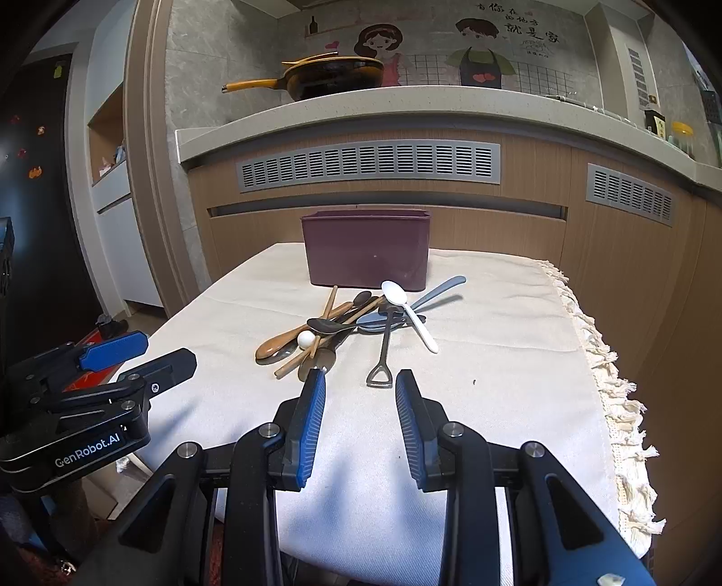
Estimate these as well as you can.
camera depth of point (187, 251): 68.2 centimetres
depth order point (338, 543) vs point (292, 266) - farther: Point (292, 266)
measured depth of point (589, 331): 26.3 centimetres
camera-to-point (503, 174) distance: 42.8 centimetres
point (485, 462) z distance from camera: 6.1 centimetres
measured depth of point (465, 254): 50.8 centimetres
